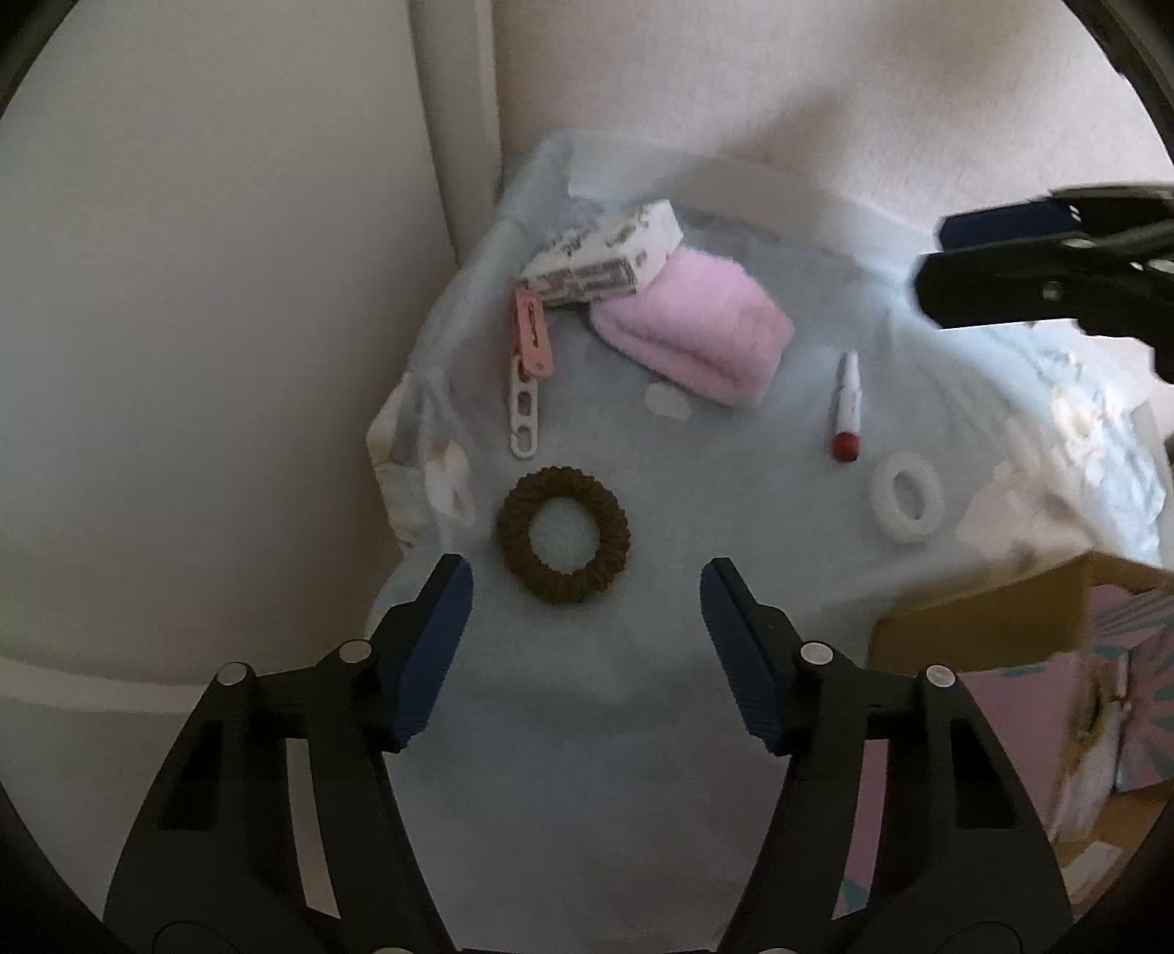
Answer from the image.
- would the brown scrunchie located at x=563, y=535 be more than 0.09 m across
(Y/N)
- N.
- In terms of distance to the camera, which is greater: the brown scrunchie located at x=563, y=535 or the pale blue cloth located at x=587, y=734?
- The brown scrunchie is further.
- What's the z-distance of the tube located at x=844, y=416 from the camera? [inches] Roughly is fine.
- About 8 in.
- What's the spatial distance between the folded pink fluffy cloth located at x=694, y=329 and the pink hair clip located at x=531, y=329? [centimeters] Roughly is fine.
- They're about 7 cm apart.
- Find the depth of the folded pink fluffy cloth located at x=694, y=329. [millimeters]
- Around 187 mm.
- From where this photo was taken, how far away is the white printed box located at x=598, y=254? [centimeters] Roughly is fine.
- Its depth is about 19 cm.
